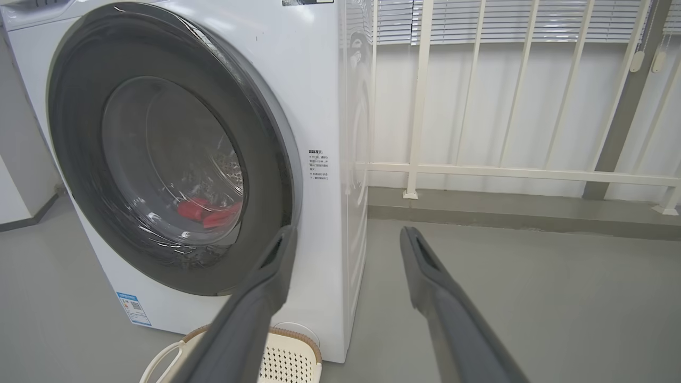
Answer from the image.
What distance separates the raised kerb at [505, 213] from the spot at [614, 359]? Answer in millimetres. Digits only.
693
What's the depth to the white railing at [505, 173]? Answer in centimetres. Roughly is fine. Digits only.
115
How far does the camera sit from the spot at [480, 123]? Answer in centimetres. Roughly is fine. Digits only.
118
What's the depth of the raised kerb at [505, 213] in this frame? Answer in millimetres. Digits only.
1159
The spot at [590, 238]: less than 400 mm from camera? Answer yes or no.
no
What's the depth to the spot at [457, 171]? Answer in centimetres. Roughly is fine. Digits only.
118
